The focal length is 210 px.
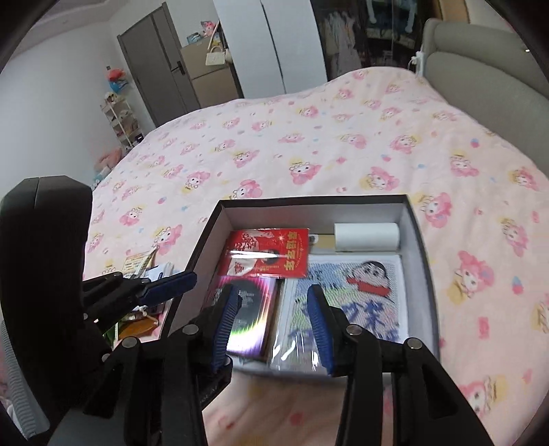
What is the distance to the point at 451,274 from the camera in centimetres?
23.0

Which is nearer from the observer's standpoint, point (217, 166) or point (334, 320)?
point (334, 320)

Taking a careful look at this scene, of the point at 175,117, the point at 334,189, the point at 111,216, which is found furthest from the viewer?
the point at 175,117

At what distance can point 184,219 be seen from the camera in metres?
0.48

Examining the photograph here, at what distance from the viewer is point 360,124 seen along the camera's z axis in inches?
23.61

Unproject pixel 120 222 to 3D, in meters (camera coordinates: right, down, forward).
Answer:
(-0.479, -0.038, 0.546)

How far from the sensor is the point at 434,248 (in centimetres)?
27.2

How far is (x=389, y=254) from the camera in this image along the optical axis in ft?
0.91

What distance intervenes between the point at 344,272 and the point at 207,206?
35.5 centimetres

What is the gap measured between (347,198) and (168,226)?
0.41 m

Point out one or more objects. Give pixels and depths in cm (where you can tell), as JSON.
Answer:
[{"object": "loose packets", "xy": [140, 267], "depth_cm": 39.0}, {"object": "red envelope", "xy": [271, 254], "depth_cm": 32.4}, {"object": "box", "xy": [421, 247], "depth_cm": 20.6}, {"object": "paper roll", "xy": [366, 237], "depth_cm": 28.7}, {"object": "card pack", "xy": [243, 309]}]

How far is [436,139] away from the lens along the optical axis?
38.5cm

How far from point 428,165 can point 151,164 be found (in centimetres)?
98.8

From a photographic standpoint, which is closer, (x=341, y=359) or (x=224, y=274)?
(x=341, y=359)

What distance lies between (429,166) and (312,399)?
51.0cm

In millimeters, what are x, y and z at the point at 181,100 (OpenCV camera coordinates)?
(-1164, -1731, 2150)

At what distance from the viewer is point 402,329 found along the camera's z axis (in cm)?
20.8

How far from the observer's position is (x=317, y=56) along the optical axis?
1.27 meters
